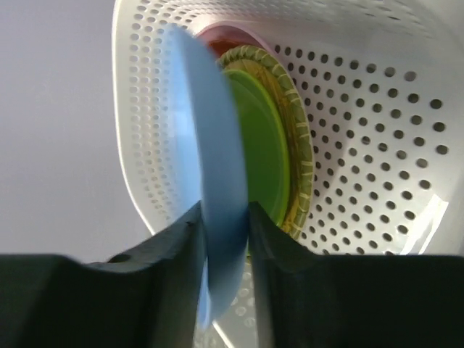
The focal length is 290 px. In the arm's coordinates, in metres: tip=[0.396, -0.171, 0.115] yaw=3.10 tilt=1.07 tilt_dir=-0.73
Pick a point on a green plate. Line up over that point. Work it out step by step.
Green plate: at (264, 141)
Where the gripper would land: (295, 189)
Gap right in the picture: about -0.026 m
Gap up in the picture: about 0.026 m
Picture right, in the arm's axes = (cos(yaw), sin(yaw)) = (cos(3.10), sin(3.10)) = (-0.999, 0.042)
Picture up, in the arm's axes = (-sin(yaw), cos(yaw)) = (-0.042, -0.999)
Move = gap right * picture right + gap up * picture up = -0.026 * (-0.999, 0.042) + 0.026 * (-0.042, -0.999) = (0.025, -0.027) m
New position = tip + move = (0.396, -0.171) + (0.025, -0.027) = (0.421, -0.198) m
Length of the move = sqrt(0.025^2 + (-0.027)^2) = 0.037 m
Lined up to begin with (within 0.02 m)? 0.037 >= 0.02, so no
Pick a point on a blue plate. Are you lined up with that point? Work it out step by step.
Blue plate: at (212, 173)
Where the gripper would land: (295, 189)
Gap right in the picture: about 0.015 m, after correcting for the viewing angle (in raw pixels, the point is left of the landing spot)
Gap up in the picture: about 0.025 m
Picture right, in the arm's axes = (cos(yaw), sin(yaw)) = (cos(3.10), sin(3.10)) = (-0.999, 0.042)
Picture up, in the arm's axes = (-sin(yaw), cos(yaw)) = (-0.042, -0.999)
Move = gap right * picture right + gap up * picture up = 0.015 * (-0.999, 0.042) + 0.025 * (-0.042, -0.999) = (-0.016, -0.024) m
New position = tip + move = (0.396, -0.171) + (-0.016, -0.024) = (0.380, -0.195) m
Length of the move = sqrt((-0.016)^2 + (-0.024)^2) = 0.029 m
Lined up (within 0.02 m)? 0.029 >= 0.02, so no
